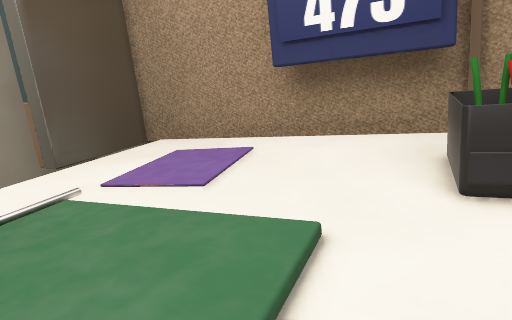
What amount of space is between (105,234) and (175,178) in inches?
12.16

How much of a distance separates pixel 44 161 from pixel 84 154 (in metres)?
0.14

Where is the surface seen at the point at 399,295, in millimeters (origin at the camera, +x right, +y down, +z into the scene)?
(134, 126, 316)

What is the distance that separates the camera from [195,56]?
56.14 inches

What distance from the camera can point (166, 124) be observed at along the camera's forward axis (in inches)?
62.30

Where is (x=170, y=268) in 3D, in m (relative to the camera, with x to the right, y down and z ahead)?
(-0.092, 0.116, 0.363)

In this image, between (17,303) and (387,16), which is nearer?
(17,303)

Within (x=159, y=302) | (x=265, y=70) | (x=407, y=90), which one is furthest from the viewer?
(x=265, y=70)

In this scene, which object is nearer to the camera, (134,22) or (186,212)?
(186,212)

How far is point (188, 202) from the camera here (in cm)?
62.7

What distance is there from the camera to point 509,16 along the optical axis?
96.8 centimetres

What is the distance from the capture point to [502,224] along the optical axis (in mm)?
426

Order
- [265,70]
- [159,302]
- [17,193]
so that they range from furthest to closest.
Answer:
[265,70]
[17,193]
[159,302]

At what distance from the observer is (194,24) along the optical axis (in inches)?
54.71

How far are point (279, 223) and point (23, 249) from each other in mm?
340

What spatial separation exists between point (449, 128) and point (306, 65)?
0.66 m

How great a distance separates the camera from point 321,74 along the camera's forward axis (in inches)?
48.36

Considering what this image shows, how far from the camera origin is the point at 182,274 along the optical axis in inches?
13.72

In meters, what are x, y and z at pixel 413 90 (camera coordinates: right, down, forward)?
(0.520, -0.229, 1.118)

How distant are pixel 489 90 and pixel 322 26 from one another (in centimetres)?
55.1

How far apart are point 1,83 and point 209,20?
1085mm

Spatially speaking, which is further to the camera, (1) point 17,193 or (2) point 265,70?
(2) point 265,70

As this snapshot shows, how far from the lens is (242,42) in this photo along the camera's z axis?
1.32m
